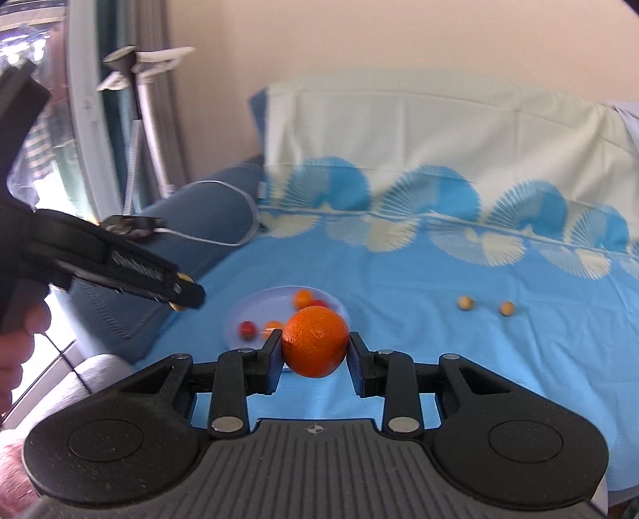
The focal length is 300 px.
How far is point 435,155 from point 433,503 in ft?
2.584

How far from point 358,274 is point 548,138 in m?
0.640

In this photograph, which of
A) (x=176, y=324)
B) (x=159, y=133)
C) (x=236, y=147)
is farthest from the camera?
(x=236, y=147)

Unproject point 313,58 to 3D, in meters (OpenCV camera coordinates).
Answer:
(-0.011, -0.667, 0.782)

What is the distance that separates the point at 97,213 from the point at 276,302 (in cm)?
103.1

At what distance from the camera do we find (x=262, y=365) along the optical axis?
0.317ft

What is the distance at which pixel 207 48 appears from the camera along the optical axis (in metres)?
0.860

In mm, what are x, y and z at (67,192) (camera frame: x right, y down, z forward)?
(-1921, -583, 1644)

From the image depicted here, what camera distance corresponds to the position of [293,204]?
84.5 cm

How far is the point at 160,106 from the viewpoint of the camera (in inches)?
35.78

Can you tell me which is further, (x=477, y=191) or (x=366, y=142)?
(x=366, y=142)

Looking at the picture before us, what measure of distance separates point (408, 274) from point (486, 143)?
1.371 ft

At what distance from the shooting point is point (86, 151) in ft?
2.890

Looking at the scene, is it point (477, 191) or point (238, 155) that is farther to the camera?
point (238, 155)

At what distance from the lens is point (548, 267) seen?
1.816 feet

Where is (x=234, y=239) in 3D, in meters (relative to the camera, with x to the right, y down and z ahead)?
(-0.206, -0.071, 0.722)

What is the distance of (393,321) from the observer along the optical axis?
0.481 meters

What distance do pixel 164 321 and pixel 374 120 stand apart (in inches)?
26.89

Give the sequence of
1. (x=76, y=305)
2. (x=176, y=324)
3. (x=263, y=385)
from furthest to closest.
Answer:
(x=176, y=324) > (x=76, y=305) > (x=263, y=385)

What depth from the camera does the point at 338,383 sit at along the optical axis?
0.381 meters

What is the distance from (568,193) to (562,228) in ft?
0.339

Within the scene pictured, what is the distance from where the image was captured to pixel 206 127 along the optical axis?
1052mm

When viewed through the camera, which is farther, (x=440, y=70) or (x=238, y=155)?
(x=238, y=155)
